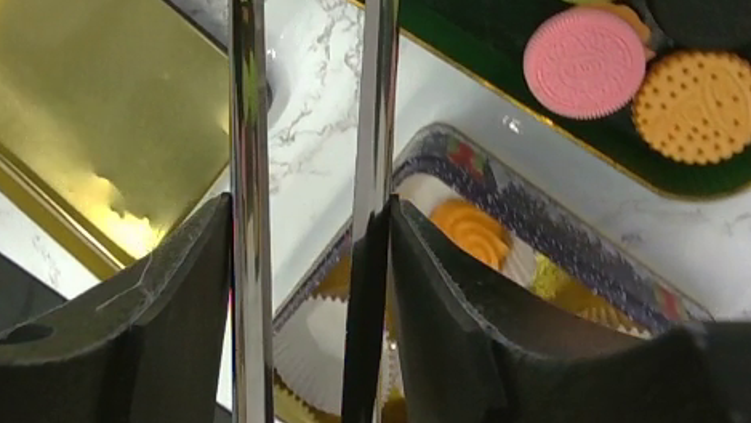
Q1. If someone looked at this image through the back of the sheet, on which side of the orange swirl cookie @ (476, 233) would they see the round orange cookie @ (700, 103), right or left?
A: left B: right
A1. A: left

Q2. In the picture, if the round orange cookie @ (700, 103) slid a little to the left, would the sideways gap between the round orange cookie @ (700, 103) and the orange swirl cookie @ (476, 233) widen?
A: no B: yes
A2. A: no

